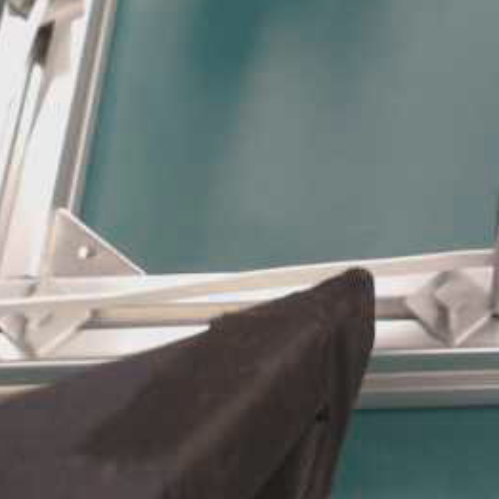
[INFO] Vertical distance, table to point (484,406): 0.0 centimetres
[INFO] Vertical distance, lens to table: 30.7 centimetres
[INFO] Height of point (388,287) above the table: 2.6 centimetres
